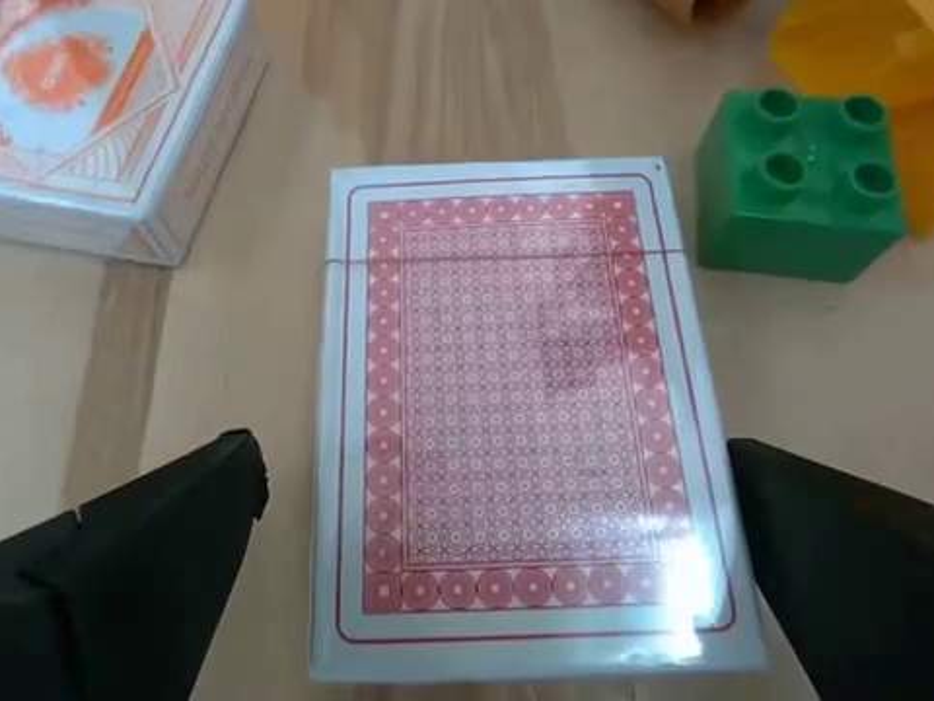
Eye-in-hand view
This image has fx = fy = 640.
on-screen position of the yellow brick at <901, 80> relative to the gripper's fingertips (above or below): above
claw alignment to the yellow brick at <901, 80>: 9 cm right, 6 cm up
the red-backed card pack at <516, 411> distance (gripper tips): 1 cm
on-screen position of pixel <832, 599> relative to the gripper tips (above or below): below
